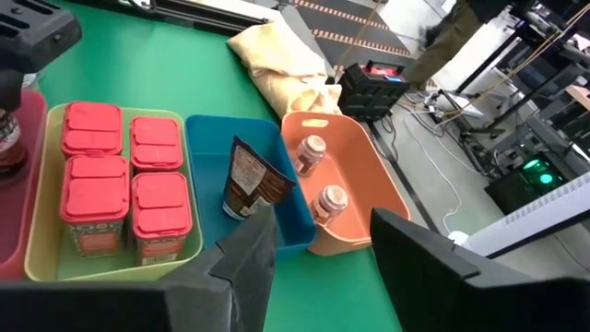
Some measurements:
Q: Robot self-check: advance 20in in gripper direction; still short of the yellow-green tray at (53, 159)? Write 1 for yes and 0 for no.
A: 0
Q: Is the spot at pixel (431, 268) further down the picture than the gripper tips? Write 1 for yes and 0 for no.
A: 1
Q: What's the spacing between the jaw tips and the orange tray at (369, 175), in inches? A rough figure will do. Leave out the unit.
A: 14
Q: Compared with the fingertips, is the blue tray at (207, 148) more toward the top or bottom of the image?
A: top
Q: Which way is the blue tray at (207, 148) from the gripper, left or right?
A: left
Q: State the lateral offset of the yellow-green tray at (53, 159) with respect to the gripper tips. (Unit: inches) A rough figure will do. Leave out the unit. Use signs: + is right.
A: -9
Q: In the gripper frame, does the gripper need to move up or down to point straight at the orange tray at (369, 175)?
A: down
